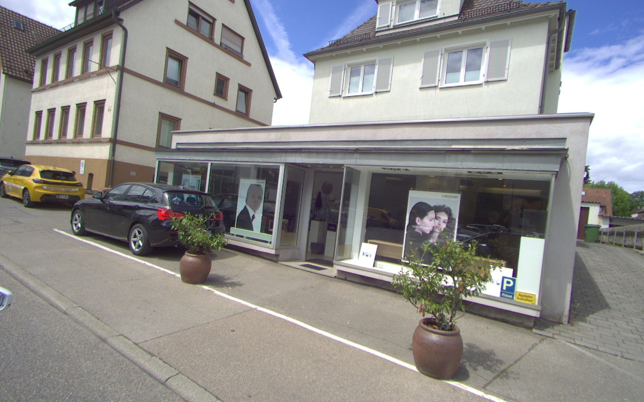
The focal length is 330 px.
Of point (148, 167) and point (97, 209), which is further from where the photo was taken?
point (148, 167)

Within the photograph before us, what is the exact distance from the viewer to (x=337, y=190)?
12353mm

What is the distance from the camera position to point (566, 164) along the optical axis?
16.8 feet

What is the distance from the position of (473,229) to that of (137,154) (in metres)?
13.8

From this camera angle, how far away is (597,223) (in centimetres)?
2182

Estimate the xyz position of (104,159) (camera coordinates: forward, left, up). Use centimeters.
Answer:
(1357, 896, 197)

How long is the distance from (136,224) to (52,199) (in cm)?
771

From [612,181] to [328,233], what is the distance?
94234mm

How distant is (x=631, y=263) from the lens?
926 centimetres

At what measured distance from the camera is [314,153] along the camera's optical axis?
6.84 metres

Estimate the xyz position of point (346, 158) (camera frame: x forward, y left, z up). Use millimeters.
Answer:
(6458, -444, 964)

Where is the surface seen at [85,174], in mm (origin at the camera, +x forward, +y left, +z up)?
(14509, 10427, 1497)

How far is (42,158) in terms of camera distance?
57.3 ft

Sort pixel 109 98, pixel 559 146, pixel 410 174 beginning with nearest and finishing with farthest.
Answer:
pixel 559 146 → pixel 410 174 → pixel 109 98

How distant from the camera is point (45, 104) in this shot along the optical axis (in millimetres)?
17805

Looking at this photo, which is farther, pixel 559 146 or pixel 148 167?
pixel 148 167

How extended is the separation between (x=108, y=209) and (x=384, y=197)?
353 inches

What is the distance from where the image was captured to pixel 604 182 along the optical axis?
7658 centimetres

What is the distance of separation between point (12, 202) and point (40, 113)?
337 inches

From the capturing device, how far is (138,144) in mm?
14331

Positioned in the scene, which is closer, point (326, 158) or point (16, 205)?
point (326, 158)

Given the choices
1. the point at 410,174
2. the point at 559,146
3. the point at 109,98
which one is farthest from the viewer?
the point at 109,98

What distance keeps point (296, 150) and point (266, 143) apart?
102 centimetres
